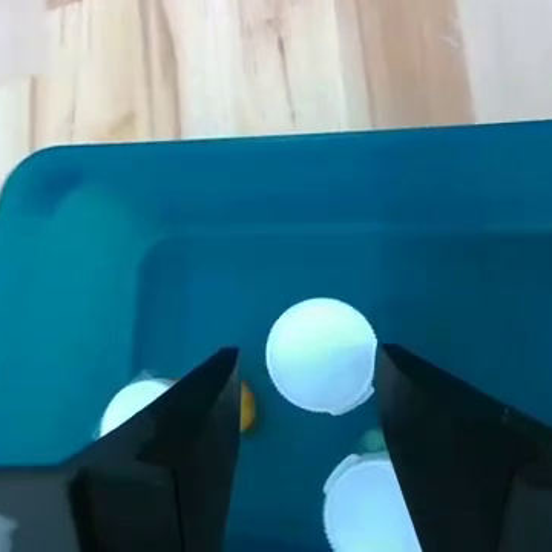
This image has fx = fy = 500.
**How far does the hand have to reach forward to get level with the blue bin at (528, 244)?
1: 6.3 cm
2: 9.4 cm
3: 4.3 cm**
1: 6.3 cm

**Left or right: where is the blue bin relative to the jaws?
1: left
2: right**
2: right

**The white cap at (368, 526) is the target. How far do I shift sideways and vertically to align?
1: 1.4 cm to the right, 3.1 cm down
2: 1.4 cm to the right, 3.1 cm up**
1: 1.4 cm to the right, 3.1 cm down

